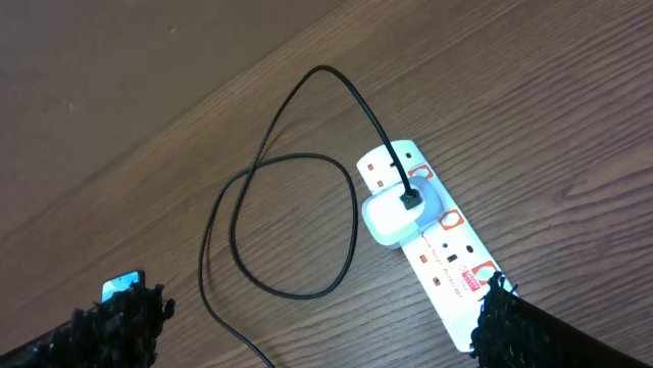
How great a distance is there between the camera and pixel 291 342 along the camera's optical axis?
13.92 inches

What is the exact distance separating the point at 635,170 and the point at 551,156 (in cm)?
6.2

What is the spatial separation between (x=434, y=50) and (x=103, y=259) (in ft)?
1.853

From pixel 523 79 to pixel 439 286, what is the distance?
0.237 meters

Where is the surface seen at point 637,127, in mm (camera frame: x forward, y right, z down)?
(296, 282, -50)

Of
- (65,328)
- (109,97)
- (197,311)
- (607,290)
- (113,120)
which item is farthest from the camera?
(113,120)

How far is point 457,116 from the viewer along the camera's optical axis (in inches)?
14.38

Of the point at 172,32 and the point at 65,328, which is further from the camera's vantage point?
the point at 172,32

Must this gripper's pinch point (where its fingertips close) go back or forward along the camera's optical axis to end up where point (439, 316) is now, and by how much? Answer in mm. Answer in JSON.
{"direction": "forward", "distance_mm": 213}

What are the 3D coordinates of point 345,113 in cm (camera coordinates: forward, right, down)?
(42.5, 2.8, -8.7)

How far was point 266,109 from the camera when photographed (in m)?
0.481

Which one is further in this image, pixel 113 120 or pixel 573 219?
pixel 113 120

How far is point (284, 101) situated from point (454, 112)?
230 millimetres

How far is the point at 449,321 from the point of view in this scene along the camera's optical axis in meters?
0.282

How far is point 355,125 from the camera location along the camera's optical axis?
0.414 metres

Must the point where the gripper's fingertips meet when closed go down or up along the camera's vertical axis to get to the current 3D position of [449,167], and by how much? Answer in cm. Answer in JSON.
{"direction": "up", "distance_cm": 5.1}

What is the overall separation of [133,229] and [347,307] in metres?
0.363

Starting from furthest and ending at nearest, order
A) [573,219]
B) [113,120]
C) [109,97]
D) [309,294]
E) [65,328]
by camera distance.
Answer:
[113,120] > [109,97] > [309,294] > [573,219] > [65,328]

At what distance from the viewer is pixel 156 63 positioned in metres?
0.471

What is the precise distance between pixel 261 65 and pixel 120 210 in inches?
12.79

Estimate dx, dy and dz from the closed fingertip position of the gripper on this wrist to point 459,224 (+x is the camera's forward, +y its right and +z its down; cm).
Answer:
(21.1, 12.6, 0.4)

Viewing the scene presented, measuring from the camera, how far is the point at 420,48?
1.355 feet

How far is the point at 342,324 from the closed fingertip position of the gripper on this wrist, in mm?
269

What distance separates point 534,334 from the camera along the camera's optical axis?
72 mm

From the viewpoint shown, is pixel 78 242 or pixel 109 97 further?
pixel 78 242

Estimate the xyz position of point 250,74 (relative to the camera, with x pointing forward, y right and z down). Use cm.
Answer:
(52.0, -11.5, -17.0)

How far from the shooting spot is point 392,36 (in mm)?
436
